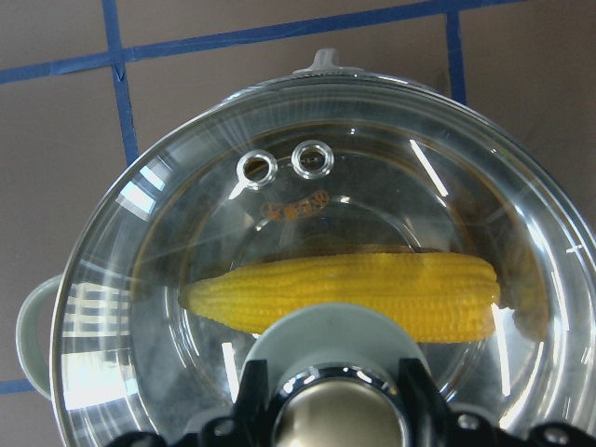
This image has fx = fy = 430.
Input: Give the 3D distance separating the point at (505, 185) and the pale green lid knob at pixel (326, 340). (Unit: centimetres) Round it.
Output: 11 cm
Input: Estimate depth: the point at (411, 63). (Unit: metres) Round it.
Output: 0.31 m
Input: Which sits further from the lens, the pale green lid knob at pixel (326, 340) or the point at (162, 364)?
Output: The point at (162, 364)
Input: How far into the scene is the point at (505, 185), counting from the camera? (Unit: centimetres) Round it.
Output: 19 cm
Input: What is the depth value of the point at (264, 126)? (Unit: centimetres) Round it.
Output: 20 cm
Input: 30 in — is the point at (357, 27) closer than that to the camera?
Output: Yes
